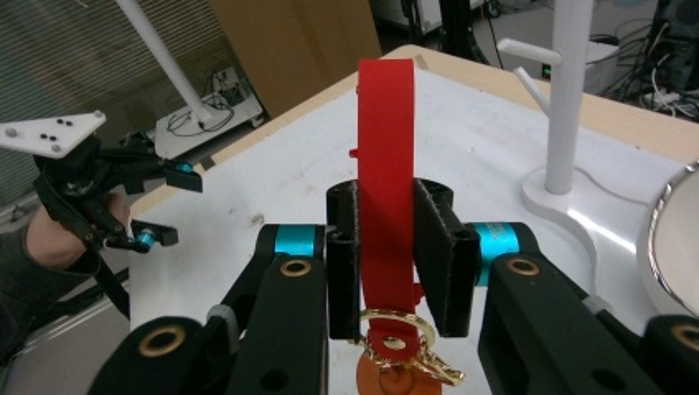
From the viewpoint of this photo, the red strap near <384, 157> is 9.8 centimeters away.
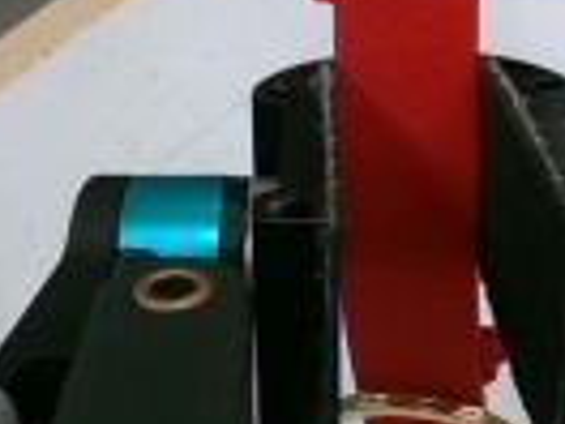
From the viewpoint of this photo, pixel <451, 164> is 10.1 centimeters away.
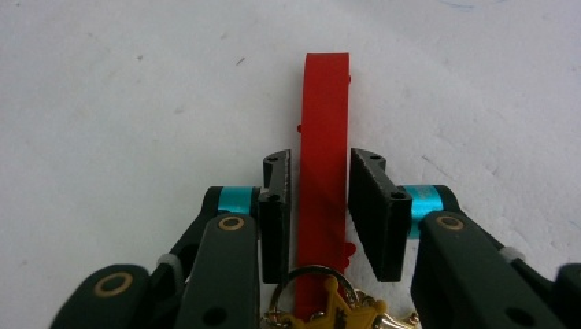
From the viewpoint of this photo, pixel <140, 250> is 10.8 centimeters away.
